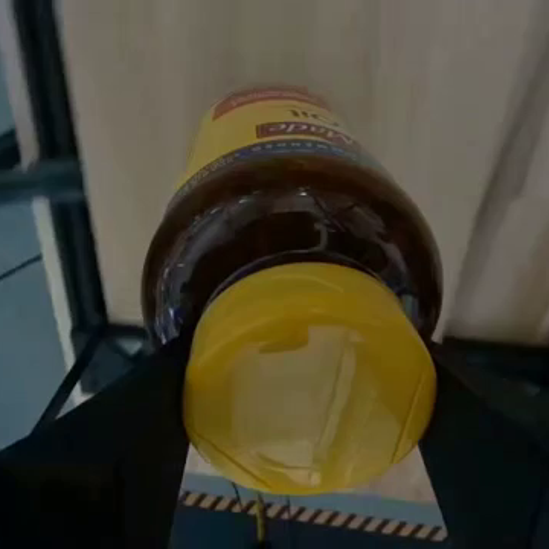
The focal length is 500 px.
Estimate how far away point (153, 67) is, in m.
0.215
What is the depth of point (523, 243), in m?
0.290
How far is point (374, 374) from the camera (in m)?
0.086
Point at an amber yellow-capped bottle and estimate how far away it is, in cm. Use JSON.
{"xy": [295, 272], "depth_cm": 8.9}
